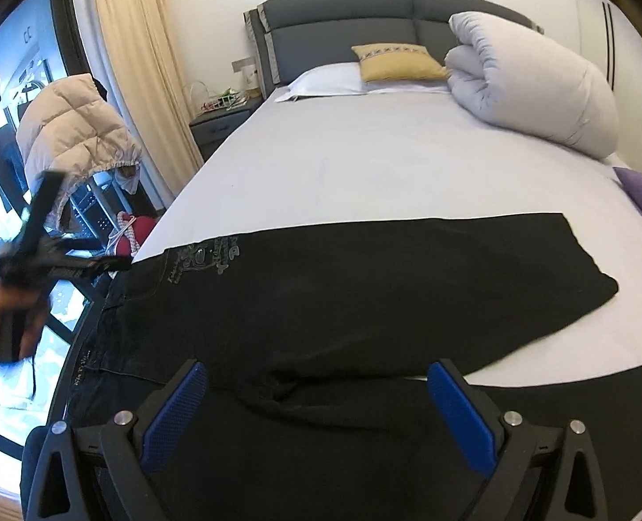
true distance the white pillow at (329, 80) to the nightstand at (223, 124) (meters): 0.737
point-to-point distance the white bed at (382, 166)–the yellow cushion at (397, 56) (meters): 0.948
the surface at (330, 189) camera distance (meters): 0.453
